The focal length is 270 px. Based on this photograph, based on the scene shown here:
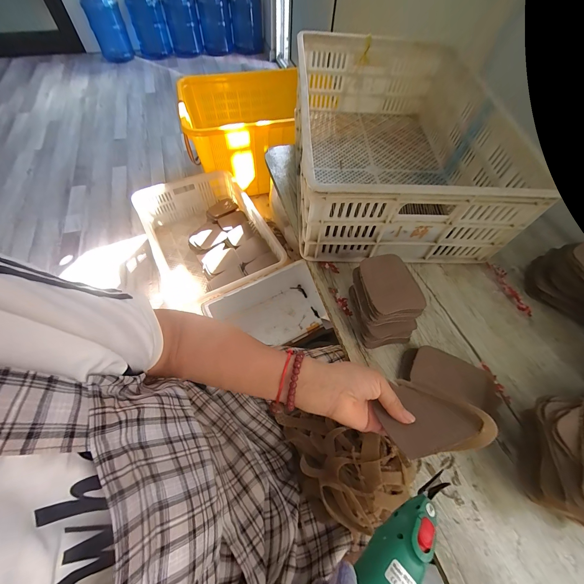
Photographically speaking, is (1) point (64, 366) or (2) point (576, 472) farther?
(2) point (576, 472)

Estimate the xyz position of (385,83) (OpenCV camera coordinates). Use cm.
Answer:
(29.1, -64.7, 83.0)

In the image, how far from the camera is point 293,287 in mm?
1120

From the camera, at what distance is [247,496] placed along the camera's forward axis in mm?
295

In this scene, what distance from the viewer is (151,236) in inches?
47.40

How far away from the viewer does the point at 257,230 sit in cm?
118.5

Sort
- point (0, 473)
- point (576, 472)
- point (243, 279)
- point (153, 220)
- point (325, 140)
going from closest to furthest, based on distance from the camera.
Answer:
point (0, 473)
point (576, 472)
point (325, 140)
point (243, 279)
point (153, 220)

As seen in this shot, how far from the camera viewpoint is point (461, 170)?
669 millimetres

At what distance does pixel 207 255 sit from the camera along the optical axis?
1158mm

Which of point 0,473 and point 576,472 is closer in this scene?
point 0,473

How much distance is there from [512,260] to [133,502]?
76.3 centimetres

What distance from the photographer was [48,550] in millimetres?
135

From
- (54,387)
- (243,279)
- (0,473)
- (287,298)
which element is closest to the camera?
(0,473)

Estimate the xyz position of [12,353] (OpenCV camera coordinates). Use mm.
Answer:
(-153, 34, 146)

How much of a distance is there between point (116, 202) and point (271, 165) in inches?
46.25

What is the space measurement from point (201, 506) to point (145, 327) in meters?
0.158

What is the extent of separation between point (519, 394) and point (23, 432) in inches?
23.79

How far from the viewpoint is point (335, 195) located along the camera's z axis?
16.36 inches

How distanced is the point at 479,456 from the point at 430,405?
0.557 feet

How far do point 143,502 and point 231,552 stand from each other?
153 millimetres

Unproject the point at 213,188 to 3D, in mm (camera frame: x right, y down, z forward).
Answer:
(-409, -538, 1387)

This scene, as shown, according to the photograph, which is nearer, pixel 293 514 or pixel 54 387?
pixel 54 387

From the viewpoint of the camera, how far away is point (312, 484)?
379mm
